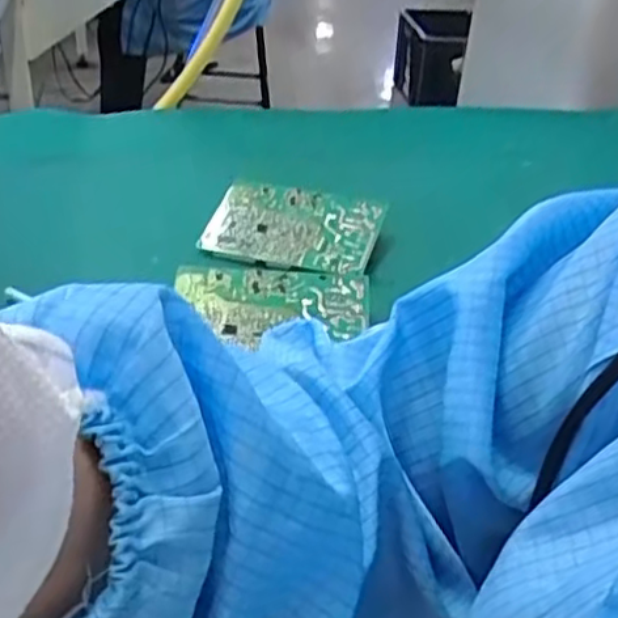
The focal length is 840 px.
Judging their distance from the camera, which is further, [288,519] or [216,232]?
[216,232]

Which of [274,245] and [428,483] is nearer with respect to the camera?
[428,483]

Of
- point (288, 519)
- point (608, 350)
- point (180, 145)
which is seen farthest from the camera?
point (180, 145)

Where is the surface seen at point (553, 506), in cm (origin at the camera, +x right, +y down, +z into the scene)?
(7.2, 5.8, 25.0)

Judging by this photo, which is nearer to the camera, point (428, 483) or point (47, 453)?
point (47, 453)

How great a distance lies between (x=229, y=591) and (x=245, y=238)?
50.9 cm

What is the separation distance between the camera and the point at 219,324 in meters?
0.576

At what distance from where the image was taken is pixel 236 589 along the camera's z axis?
0.202 m

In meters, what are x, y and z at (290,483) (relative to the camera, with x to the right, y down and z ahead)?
(-0.005, 0.043, 0.204)

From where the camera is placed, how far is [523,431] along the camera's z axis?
28.3cm

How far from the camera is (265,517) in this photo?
201 millimetres

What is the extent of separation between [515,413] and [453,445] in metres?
0.025

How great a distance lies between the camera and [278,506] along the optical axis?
0.203 m

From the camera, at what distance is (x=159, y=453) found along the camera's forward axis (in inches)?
7.18

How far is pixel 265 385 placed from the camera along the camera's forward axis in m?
0.259

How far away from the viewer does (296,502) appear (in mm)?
205

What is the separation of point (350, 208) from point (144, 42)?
185.2 cm

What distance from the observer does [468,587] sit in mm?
305

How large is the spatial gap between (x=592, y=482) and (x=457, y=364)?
0.058 m

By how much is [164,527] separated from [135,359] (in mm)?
38

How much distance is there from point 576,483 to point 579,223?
0.116 metres

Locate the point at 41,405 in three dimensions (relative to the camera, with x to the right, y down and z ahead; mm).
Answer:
(-49, 18, 152)

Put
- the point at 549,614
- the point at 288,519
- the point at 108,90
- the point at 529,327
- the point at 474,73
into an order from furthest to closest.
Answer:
1. the point at 474,73
2. the point at 108,90
3. the point at 529,327
4. the point at 549,614
5. the point at 288,519
